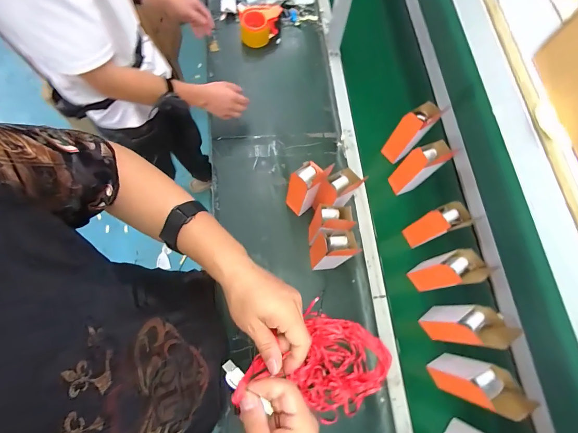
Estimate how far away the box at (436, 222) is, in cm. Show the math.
Endpoints: (403, 237), (468, 211)
Actual size ≈ 18.2 cm
Size in pixels = √((468 − 403)² + (237 − 211)²) = 70 px
Focal length ≈ 300 px
Depth = focal length × actual size / size in pixels = 300 × 18.2 / 70 = 78.0 cm
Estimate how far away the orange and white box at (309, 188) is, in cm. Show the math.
Endpoints: (333, 164), (296, 215)
Actual size ≈ 16.5 cm
Size in pixels = √((333 − 296)² + (215 − 164)²) = 63 px
Depth = focal length × actual size / size in pixels = 300 × 16.5 / 63 = 78.6 cm
